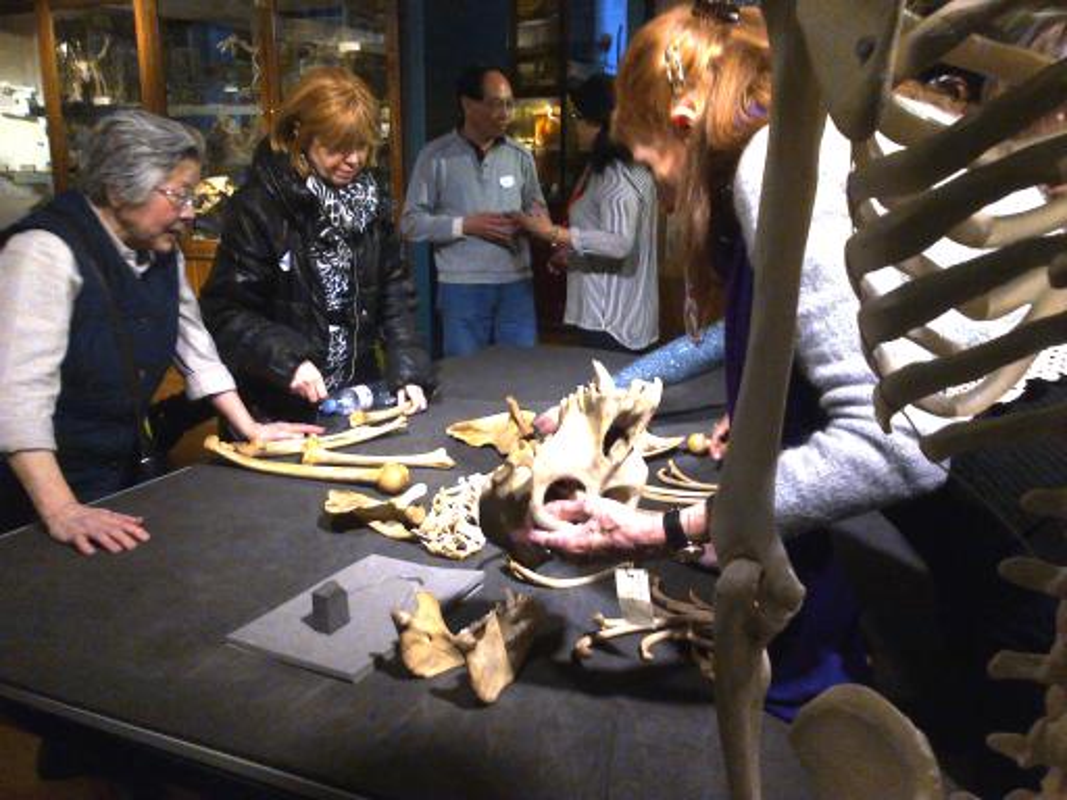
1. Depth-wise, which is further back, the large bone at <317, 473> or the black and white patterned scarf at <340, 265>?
the black and white patterned scarf
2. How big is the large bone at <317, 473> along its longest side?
0.31 m
